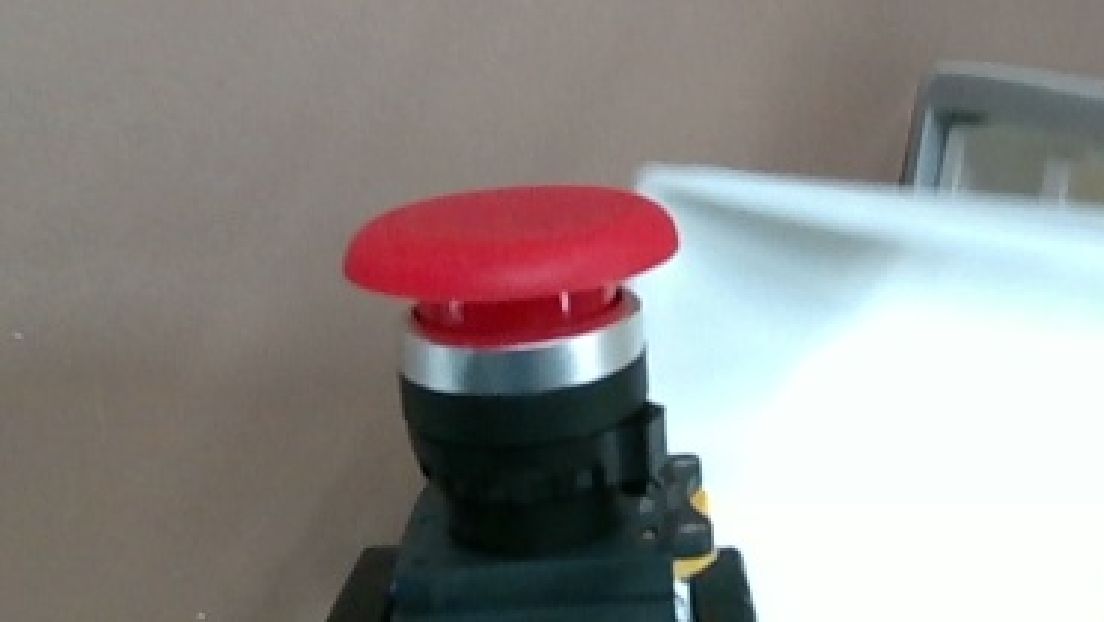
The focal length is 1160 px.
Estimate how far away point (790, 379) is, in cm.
23.3
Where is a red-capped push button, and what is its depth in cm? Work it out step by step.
Location: (516, 263)
Edges: (362, 285), (675, 246)
Span in pixels = √((675 - 362)² + (285 - 246)²) = 315 px
Real span ≈ 3.7 cm
Distance from the camera = focal length × real span / span in pixels = 1160 × 3.7 / 315 = 13.6 cm
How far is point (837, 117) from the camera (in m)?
0.37
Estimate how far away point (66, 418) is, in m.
0.36
